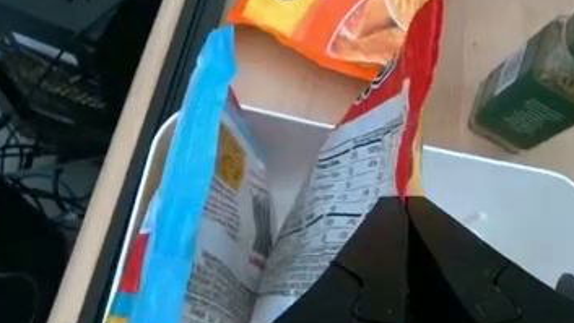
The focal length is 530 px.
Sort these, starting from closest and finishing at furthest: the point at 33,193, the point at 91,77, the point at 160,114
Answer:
1. the point at 160,114
2. the point at 91,77
3. the point at 33,193

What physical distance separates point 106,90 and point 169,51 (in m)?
0.46

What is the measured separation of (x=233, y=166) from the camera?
177 mm

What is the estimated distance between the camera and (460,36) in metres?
0.34

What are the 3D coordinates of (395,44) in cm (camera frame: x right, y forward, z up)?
(6.3, 29.6, 6.8)

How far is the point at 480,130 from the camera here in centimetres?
31.2

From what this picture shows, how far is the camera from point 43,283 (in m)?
0.70

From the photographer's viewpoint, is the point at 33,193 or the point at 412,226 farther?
the point at 33,193

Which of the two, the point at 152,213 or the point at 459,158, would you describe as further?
the point at 459,158

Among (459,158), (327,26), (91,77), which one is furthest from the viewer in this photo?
(91,77)

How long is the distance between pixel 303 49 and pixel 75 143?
29.21 inches

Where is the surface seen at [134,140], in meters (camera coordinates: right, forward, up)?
(-0.074, 0.268, 0.011)

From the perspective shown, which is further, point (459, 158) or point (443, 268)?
point (459, 158)

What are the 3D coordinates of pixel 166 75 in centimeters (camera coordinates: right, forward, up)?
(-6.1, 27.5, 4.5)

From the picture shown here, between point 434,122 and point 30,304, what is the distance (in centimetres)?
51.8

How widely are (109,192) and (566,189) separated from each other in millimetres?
211

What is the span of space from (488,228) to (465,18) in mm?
161

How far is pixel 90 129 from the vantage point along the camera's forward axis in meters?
0.87

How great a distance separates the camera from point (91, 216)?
0.860ft

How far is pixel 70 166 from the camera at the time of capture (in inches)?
39.03

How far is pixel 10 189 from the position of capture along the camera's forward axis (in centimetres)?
67.2

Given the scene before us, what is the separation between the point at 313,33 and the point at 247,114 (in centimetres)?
10.8

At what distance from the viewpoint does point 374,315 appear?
0.06 meters
